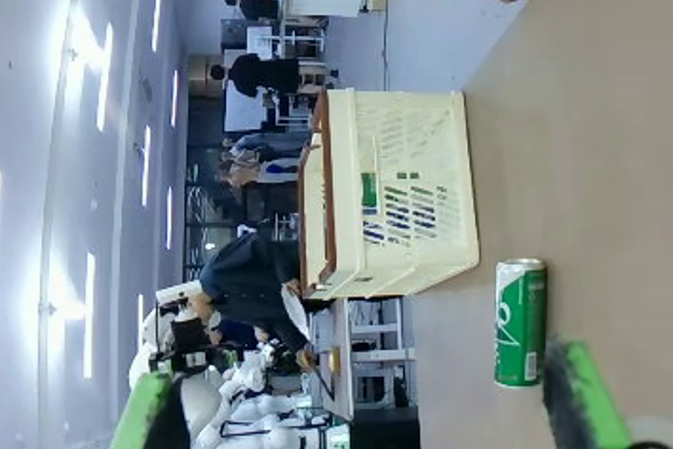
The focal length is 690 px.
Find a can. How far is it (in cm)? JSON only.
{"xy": [519, 320], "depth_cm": 64.2}
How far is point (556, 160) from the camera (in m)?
0.646
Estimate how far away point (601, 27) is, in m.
0.552
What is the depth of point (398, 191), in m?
0.826
